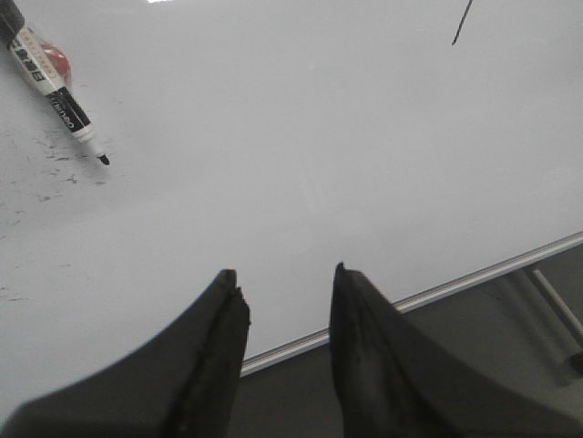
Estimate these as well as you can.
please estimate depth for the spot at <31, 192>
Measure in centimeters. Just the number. 32.8
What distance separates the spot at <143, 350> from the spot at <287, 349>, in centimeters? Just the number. 39.5
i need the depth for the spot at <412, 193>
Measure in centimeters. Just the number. 43.8
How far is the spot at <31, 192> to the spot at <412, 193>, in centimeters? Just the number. 32.6
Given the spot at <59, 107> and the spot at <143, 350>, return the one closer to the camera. spot at <143, 350>
